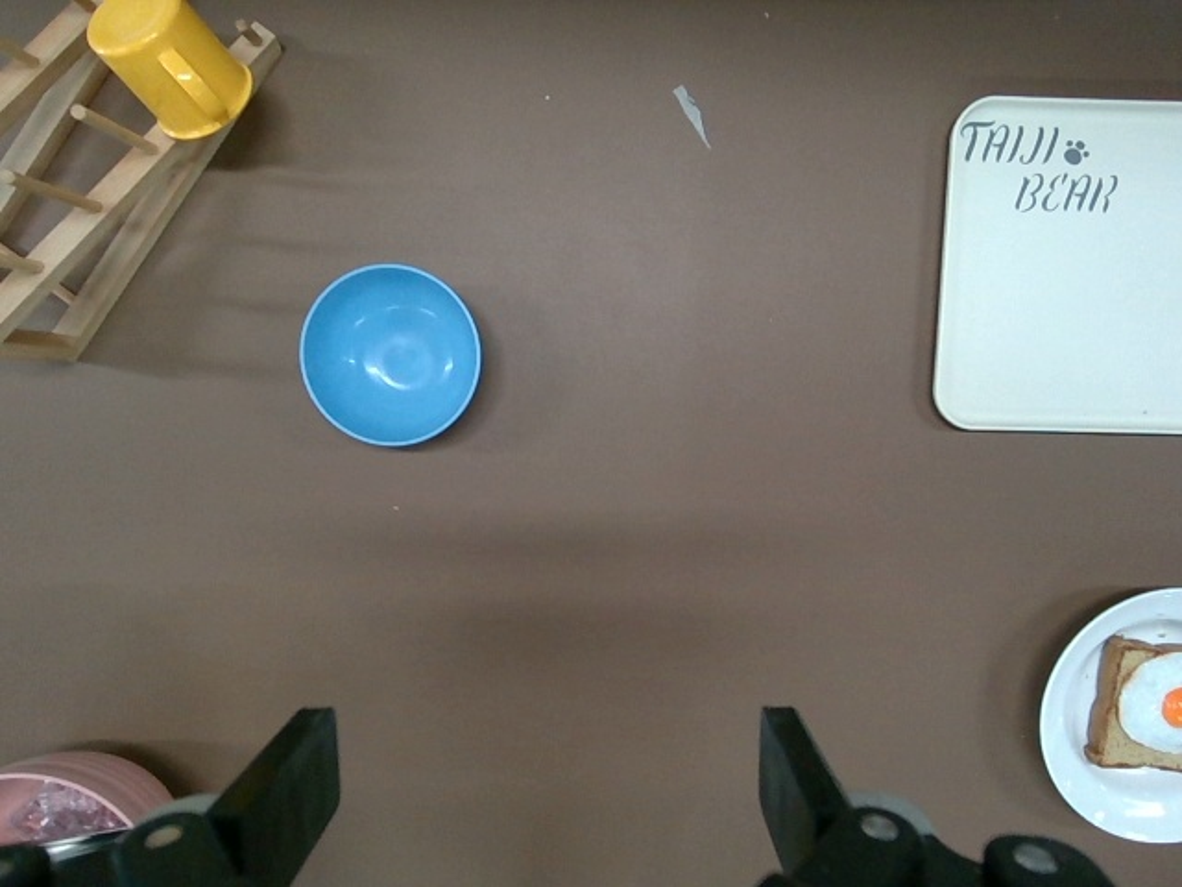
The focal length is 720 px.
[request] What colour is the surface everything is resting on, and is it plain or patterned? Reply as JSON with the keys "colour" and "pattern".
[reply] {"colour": "brown", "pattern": "plain"}
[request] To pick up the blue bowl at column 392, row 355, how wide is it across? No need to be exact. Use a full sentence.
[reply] In reality, the blue bowl at column 392, row 355 is 0.14 m wide.
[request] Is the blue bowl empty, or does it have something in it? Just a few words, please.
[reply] It's empty
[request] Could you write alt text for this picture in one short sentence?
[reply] A robot gripper over a table with a blue bowl, a yellow mug on a wooden rack, a white tray and a plate of egg on toast.
